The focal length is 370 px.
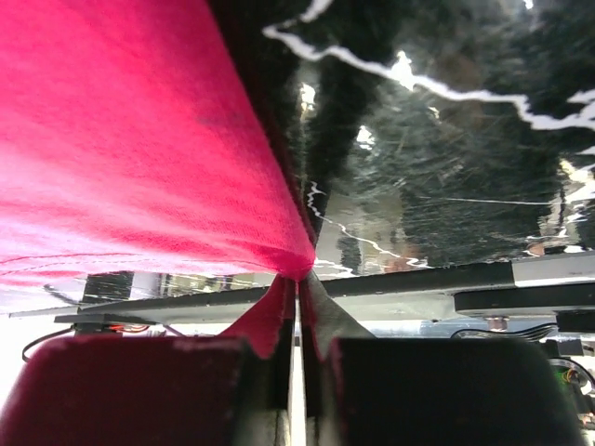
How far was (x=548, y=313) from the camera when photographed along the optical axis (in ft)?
0.588

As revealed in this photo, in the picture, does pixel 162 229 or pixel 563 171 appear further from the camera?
pixel 162 229

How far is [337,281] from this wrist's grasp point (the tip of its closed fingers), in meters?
0.075

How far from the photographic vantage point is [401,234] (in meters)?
0.106

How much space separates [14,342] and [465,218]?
0.880 meters

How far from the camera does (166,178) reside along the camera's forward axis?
72mm

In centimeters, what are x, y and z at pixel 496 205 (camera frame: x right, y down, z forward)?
(4.5, -0.5, 8.2)

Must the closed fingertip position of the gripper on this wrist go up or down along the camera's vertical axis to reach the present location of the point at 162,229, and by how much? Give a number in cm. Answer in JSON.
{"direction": "up", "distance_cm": 1.9}

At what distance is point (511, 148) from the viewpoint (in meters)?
0.059

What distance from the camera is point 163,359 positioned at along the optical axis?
33 mm

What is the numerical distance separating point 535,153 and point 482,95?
2.1cm

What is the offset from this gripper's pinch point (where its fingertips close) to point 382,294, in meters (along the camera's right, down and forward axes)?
(0.048, 0.019, 0.057)

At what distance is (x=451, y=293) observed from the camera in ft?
0.626

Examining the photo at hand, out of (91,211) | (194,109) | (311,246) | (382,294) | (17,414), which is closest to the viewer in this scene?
(17,414)

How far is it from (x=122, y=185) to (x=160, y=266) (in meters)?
0.085

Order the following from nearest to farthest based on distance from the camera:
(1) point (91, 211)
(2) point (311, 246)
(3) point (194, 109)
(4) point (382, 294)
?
(3) point (194, 109)
(1) point (91, 211)
(2) point (311, 246)
(4) point (382, 294)

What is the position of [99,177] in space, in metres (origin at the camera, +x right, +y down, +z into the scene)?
(-0.040, -0.010, 0.071)

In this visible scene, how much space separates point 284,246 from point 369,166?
4.9 cm

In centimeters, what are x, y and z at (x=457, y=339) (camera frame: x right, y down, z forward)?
(1.5, 1.1, 3.5)

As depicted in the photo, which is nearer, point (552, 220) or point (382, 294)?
point (552, 220)

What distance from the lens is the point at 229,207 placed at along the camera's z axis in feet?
0.277

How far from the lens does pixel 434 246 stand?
0.116 meters

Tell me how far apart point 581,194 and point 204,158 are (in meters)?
0.076

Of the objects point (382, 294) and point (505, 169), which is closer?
point (505, 169)

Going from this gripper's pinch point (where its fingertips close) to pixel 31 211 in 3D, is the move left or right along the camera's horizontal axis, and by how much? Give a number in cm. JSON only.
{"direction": "left", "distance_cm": 6.6}

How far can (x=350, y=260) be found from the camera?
0.137 m

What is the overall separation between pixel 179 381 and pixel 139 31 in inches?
1.41
